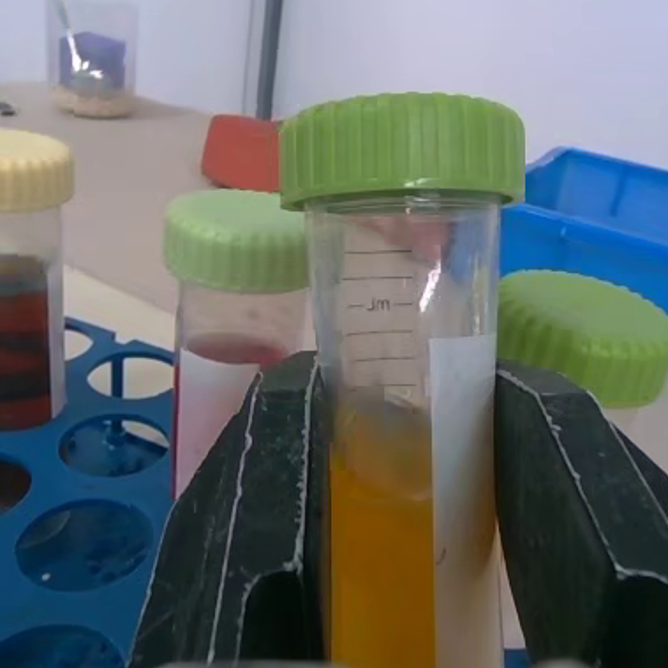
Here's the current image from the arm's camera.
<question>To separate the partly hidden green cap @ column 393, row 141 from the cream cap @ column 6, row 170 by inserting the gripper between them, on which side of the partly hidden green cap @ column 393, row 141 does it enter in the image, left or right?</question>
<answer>left</answer>
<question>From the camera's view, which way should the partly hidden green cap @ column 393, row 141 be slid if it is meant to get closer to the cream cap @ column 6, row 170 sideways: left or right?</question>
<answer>left</answer>
